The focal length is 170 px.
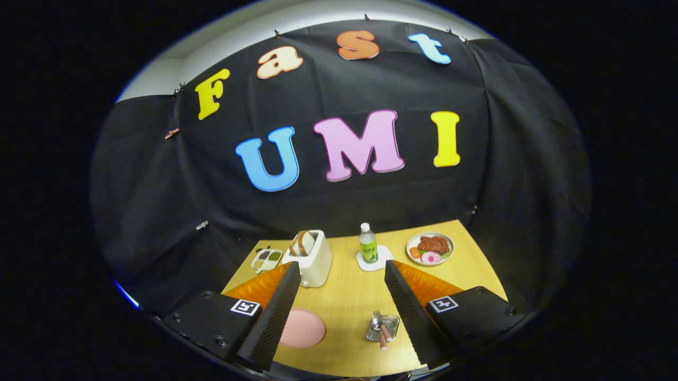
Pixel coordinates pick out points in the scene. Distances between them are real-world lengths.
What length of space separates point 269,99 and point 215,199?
2.542 feet

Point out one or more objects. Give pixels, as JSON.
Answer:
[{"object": "pink plate", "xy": [302, 328]}]

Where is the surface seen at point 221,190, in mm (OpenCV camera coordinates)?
(-736, -53, 869)

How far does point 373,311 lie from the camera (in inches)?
17.09

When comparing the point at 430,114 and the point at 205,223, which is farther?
the point at 205,223

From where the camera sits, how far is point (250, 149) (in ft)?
2.458

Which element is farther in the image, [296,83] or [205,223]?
[205,223]

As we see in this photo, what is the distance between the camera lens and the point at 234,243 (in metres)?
1.021

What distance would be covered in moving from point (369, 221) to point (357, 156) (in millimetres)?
398

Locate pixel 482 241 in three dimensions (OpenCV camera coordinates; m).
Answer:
(0.901, 0.321, 0.825)

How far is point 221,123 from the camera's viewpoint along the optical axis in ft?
2.238

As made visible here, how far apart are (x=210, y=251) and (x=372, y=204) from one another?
113.2 centimetres

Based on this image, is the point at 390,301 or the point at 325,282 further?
the point at 325,282

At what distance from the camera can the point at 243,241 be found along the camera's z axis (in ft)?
3.451

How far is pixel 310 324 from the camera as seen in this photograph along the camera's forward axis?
41.2 centimetres

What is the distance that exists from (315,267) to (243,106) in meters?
0.896

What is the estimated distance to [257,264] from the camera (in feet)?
2.456

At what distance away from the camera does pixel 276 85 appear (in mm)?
596
